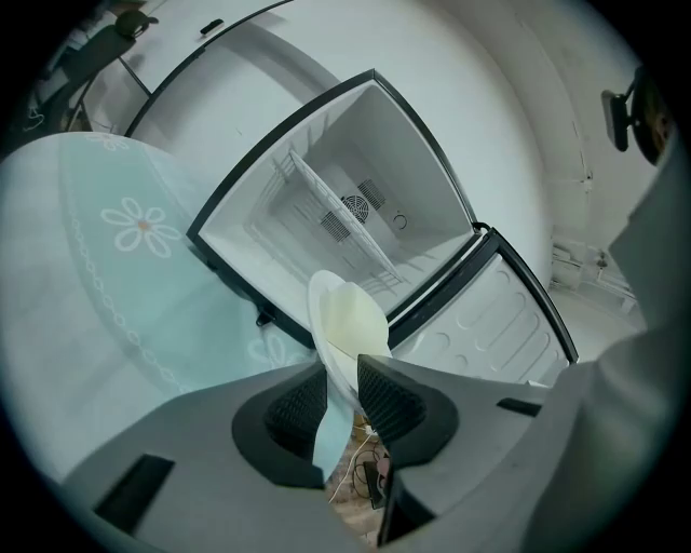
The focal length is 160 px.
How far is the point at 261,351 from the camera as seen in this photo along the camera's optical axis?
0.769 ft

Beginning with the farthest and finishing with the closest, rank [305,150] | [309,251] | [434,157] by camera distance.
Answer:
[309,251]
[305,150]
[434,157]

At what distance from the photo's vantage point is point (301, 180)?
386 mm

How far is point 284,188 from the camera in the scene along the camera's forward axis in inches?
14.50

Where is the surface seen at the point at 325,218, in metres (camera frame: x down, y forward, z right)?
(-0.163, 0.436, -0.056)

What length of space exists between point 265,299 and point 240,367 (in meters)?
0.126

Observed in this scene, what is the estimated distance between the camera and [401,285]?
0.350m

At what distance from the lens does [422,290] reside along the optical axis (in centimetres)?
31.4

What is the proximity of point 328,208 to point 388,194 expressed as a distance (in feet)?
0.582

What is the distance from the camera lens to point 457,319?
26.3cm

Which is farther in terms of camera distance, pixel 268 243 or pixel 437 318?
pixel 268 243

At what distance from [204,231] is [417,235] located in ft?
1.653

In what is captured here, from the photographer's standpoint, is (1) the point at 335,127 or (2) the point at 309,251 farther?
(2) the point at 309,251

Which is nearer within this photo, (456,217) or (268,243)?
(456,217)

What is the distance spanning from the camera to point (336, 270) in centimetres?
49.0

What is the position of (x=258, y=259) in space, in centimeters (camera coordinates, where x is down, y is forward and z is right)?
(-3.8, 32.7, -18.8)

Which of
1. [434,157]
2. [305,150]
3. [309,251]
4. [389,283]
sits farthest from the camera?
[309,251]

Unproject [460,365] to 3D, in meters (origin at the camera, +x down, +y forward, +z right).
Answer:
(0.167, 0.248, 0.216)

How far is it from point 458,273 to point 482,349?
153mm

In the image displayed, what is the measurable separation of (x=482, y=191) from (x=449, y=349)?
100.7 centimetres

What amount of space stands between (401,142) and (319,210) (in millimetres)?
261

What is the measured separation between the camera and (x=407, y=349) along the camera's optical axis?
28.0 centimetres

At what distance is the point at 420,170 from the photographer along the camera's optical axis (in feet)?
0.936
